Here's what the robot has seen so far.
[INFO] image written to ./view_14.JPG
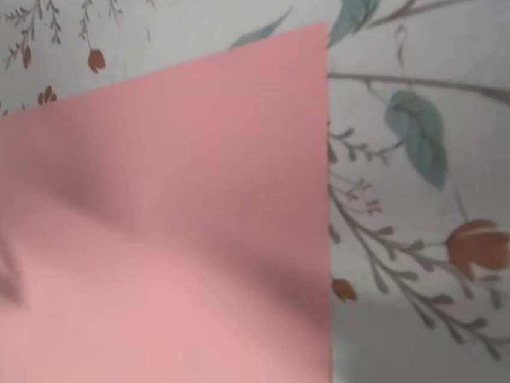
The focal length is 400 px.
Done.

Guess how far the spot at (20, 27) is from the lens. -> about 191mm
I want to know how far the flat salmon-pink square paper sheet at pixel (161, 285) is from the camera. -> about 144mm
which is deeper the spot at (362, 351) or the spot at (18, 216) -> the spot at (18, 216)
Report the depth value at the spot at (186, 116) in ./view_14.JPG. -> about 140mm
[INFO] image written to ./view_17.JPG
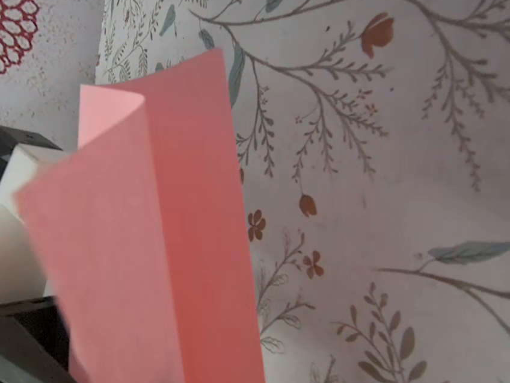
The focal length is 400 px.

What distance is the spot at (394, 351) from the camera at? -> about 167mm
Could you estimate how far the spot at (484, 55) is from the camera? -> about 153mm
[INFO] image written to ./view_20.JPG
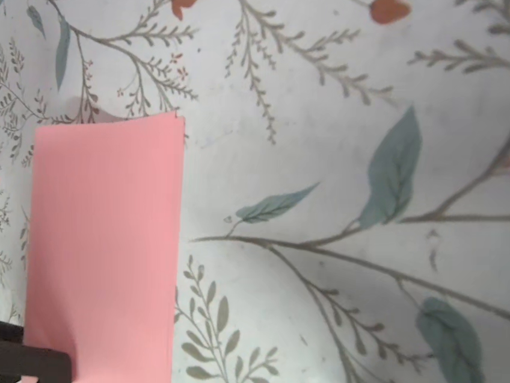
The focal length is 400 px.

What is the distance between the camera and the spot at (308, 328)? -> about 121mm
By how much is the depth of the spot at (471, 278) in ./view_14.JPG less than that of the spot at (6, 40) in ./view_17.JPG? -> 404mm
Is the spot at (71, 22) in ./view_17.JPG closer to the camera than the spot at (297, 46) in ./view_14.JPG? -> nope
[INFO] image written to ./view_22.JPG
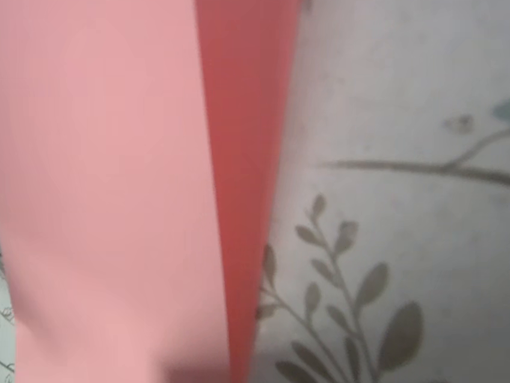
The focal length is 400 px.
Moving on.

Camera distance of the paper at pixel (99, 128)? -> about 93mm
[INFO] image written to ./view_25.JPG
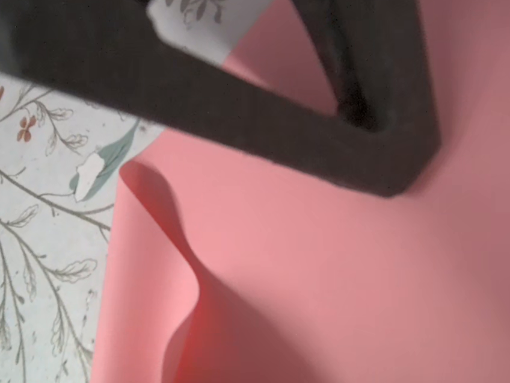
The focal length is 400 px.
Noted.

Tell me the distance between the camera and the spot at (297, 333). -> about 93mm
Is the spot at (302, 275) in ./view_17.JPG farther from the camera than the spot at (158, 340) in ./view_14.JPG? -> yep
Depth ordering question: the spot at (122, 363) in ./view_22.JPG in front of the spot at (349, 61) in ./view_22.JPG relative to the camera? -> nope
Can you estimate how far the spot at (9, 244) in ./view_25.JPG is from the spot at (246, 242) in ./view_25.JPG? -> about 97mm
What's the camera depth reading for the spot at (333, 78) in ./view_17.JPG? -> about 200mm
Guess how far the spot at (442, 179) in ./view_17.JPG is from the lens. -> about 160mm
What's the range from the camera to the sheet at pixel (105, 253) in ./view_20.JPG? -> about 171mm
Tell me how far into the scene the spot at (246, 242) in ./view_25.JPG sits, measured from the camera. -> about 103mm
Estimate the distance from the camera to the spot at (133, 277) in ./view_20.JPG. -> about 163mm
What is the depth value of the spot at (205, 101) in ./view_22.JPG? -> about 79mm
